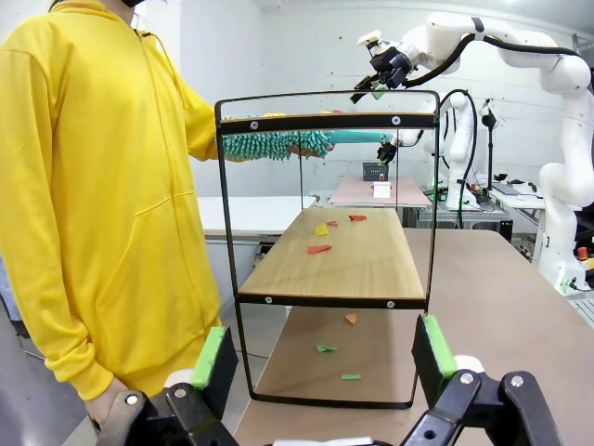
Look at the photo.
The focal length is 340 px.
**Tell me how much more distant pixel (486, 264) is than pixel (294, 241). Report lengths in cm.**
25.9 centimeters farther.

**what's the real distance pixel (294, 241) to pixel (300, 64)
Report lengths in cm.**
Estimated: 331.0 centimeters.

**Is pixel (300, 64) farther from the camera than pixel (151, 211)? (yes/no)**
yes

